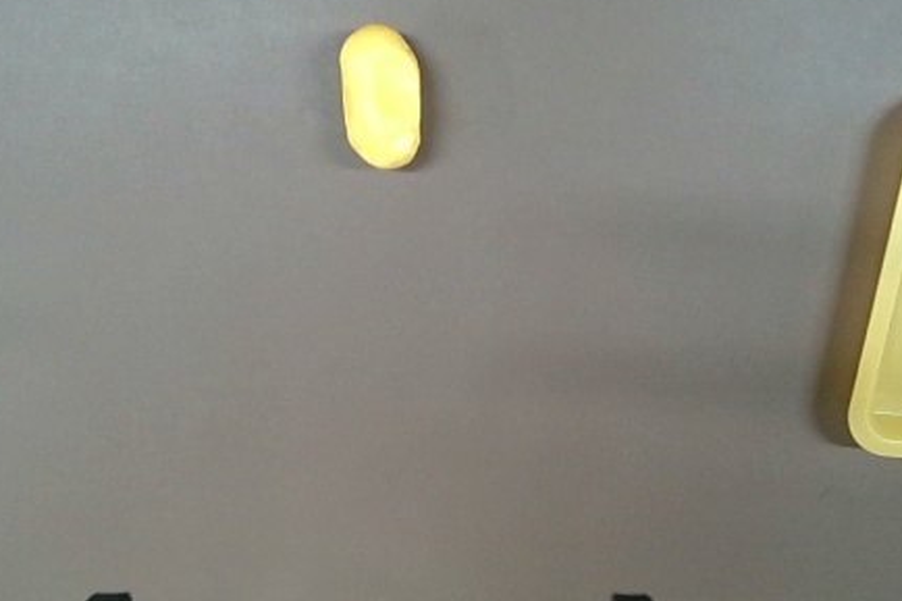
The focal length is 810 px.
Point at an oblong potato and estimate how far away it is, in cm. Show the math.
Pixel: (381, 96)
Opposite edges: (381, 23), (381, 169)
Span in pixels = 169 - 23 = 146 px
Real span ≈ 9.3 cm
Distance from the camera = focal length × real span / span in pixels = 810 × 9.3 / 146 = 51.6 cm
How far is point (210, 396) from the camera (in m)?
0.65
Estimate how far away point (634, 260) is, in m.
0.60
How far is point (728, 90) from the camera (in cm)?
55.9
